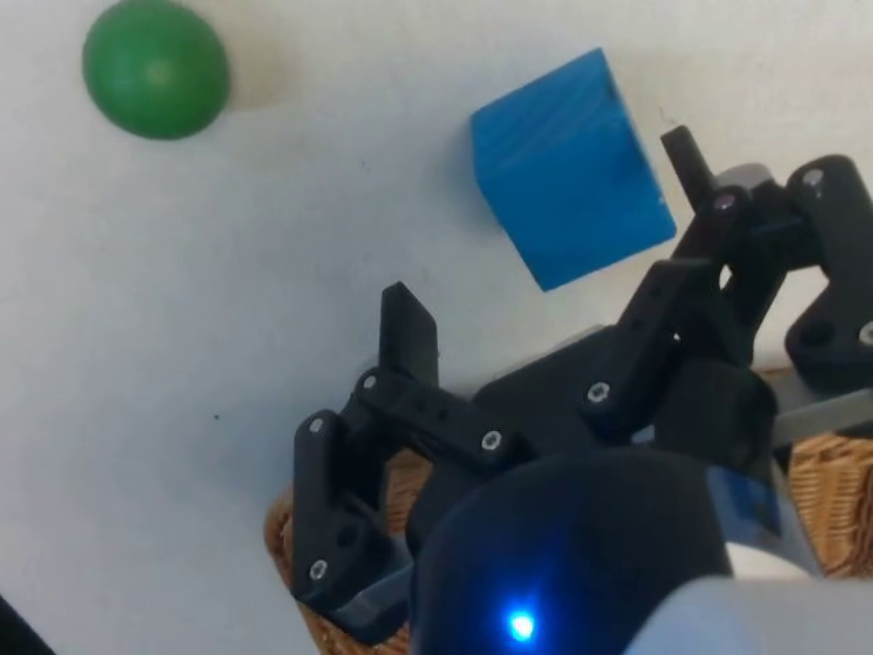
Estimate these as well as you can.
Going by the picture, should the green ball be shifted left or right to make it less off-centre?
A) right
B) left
A) right
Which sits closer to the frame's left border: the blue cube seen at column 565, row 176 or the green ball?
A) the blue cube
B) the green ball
B) the green ball
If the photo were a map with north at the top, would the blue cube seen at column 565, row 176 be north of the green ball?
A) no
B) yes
A) no
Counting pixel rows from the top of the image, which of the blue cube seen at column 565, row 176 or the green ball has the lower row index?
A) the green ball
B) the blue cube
A) the green ball
